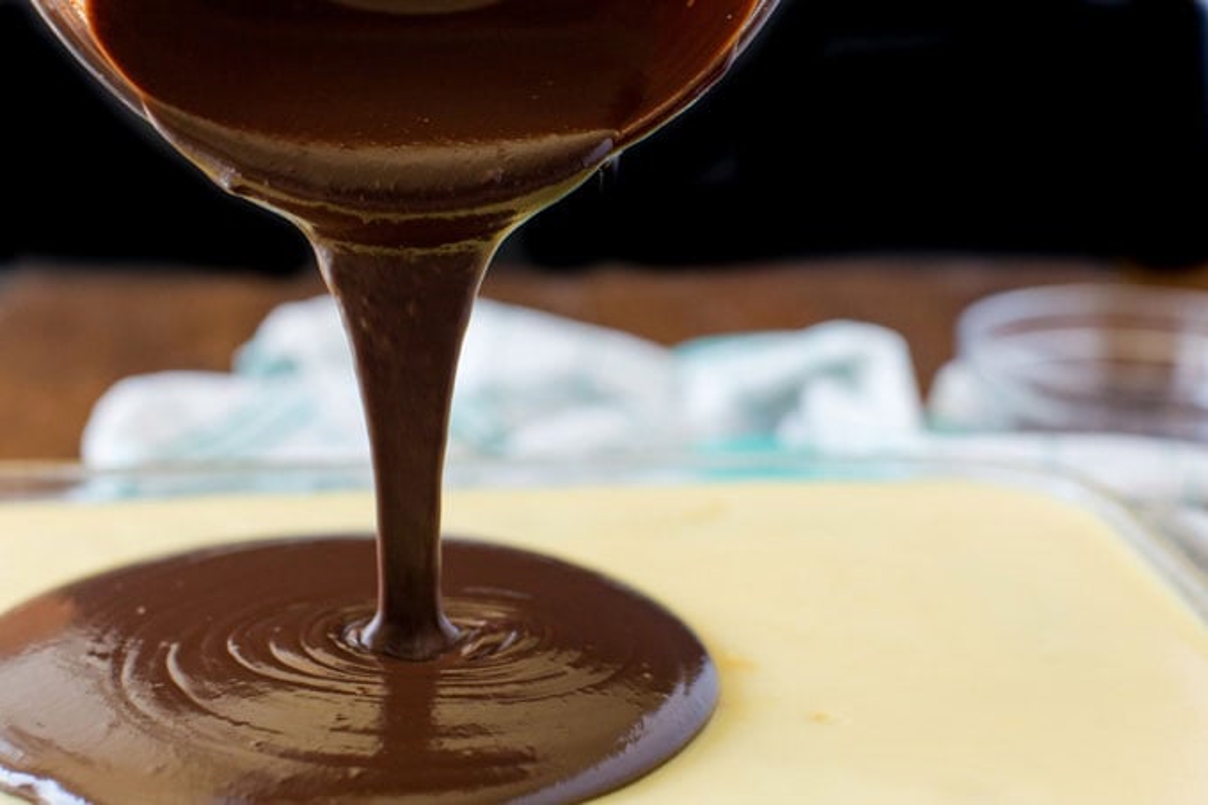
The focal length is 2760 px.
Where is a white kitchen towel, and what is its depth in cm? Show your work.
Location: (523, 395)
Edges: (96, 409), (913, 381)
Size in the image = sqrt((913 - 96)**2 + (409 - 381)**2) = 817 px
Physical size ~ 30.0 cm
Distance from the camera = focal length * physical size / size in the image = 2760 * 30.0 / 817 = 101.3 cm
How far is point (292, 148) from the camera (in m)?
0.661
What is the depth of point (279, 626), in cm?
69.9
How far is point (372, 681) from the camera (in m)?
0.675
